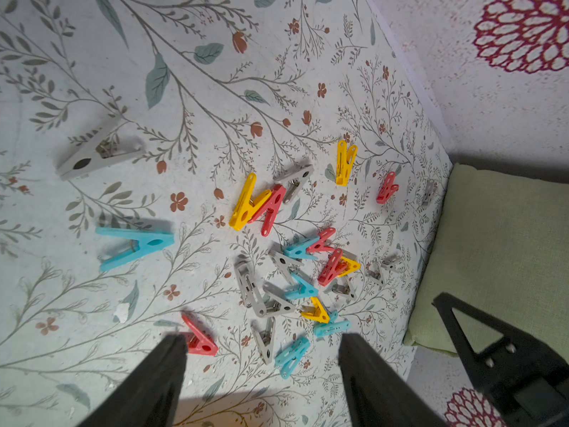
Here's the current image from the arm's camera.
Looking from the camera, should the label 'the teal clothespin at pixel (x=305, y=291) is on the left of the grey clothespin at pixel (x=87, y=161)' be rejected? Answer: yes
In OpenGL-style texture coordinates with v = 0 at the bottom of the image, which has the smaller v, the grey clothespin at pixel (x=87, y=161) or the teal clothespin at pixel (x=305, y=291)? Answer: the teal clothespin
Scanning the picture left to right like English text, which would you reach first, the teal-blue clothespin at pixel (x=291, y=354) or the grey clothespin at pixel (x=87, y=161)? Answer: the grey clothespin
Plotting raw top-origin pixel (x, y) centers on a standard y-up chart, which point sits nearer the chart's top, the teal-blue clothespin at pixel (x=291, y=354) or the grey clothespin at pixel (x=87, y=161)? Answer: the teal-blue clothespin
